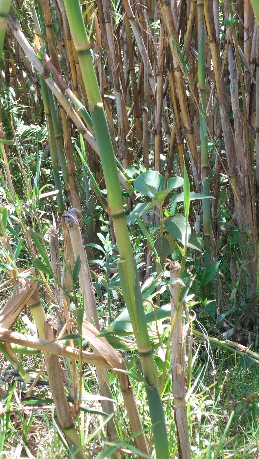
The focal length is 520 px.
> The broad green leaf located at (192, 197) — real length?
A: 0.12 m
B: 0.06 m
A
> The bent dry stalk located at (54, 374) less wide than 0.04 m?
A: Yes
B: No
A
> how far the broad green leaf located at (192, 197) from the bent dry stalk located at (54, 374)
A: 1.44 m
B: 0.66 m
B
